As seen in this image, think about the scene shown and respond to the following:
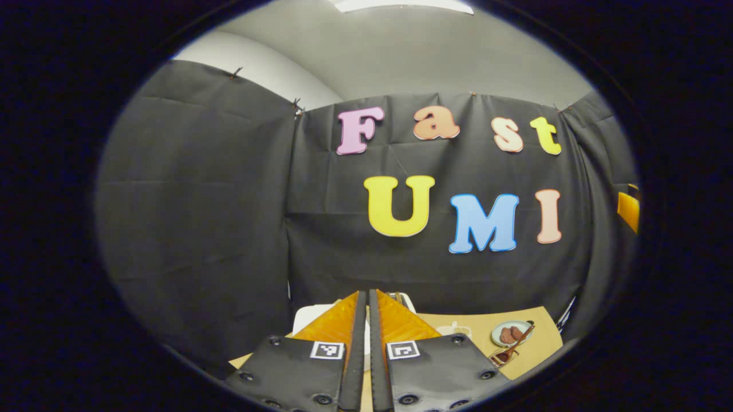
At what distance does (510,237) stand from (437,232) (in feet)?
1.268

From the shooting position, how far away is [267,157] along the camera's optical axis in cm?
97.1

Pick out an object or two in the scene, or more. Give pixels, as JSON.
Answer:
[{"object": "white rice cooker", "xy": [309, 319]}, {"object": "plate", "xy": [496, 336]}, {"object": "tan table", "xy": [539, 346]}]

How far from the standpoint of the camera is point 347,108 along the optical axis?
1071 millimetres

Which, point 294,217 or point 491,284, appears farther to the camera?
point 294,217

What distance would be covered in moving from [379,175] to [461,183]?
1.391 feet

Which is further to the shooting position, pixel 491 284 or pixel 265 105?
pixel 265 105

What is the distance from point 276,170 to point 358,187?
1.809 ft

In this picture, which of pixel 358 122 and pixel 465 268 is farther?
pixel 358 122

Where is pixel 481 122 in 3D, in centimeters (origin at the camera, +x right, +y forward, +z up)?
(61.2, 73.7, 52.6)

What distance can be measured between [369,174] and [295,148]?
0.608m

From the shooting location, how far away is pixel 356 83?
236.4 centimetres

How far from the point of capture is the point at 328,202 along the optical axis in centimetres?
102.5

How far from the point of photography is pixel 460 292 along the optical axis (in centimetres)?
77.5

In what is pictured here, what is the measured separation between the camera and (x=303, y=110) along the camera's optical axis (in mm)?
1222

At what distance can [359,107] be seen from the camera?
3.407ft

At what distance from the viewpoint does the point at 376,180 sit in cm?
93.9

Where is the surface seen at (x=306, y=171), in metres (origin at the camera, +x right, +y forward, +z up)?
(-0.390, 1.103, 0.269)
